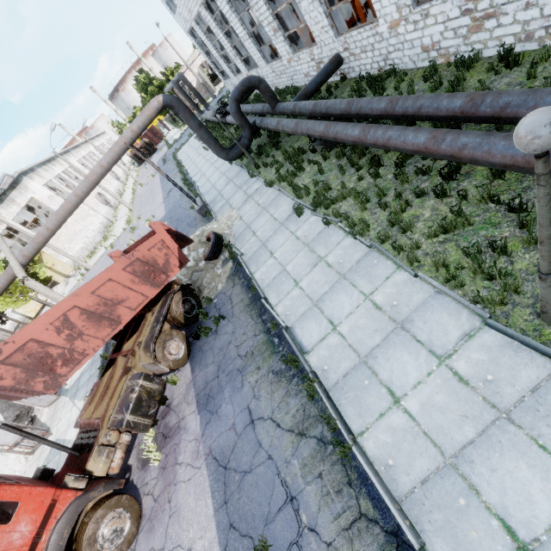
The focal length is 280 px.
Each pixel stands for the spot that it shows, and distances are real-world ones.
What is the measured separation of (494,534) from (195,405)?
6.71 m

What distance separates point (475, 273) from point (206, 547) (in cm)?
739

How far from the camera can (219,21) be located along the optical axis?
69.6ft

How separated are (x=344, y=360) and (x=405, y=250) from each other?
111 inches

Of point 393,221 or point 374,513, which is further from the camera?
point 393,221

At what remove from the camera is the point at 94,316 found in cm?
718

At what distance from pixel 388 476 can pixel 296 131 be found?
1147cm

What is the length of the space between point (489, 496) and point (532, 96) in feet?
20.7

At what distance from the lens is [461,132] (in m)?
5.40

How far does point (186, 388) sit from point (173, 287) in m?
3.47

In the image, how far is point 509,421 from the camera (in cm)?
377

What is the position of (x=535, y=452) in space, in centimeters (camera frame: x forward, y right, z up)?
(347, 328, -223)

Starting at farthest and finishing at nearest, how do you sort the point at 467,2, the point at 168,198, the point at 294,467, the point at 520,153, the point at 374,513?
the point at 168,198
the point at 467,2
the point at 294,467
the point at 520,153
the point at 374,513

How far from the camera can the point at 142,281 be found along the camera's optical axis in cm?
851

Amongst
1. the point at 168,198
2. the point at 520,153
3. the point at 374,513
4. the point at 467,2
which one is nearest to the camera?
the point at 374,513

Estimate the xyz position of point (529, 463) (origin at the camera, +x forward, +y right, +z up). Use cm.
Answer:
(346, 319, -236)

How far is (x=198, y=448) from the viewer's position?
6930 mm

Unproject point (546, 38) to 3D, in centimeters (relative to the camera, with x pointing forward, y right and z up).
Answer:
(677, 665, 582)

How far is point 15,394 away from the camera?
678 cm

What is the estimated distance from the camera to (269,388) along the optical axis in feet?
21.5

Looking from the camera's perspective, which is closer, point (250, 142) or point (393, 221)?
point (393, 221)

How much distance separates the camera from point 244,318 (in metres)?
8.54

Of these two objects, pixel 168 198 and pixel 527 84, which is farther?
pixel 168 198
